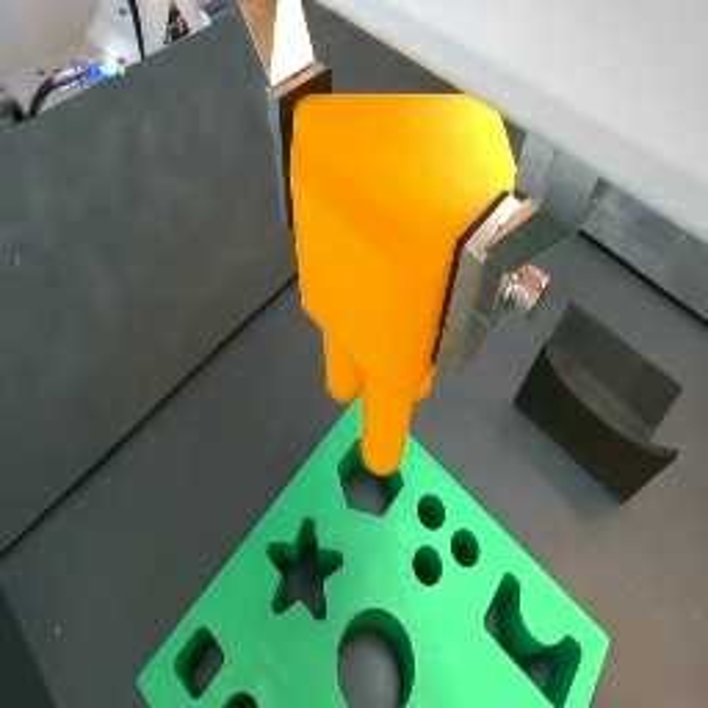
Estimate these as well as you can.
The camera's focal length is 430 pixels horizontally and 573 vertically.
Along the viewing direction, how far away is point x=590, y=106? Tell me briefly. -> 6 cm or so.
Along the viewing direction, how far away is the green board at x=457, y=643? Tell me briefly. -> 30 cm or so.
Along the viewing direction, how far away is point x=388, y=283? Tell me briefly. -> 12 cm or so.
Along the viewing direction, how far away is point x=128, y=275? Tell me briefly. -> 39 cm or so.
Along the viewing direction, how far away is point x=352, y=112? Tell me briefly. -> 13 cm or so.
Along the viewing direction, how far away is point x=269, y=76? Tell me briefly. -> 14 cm or so.
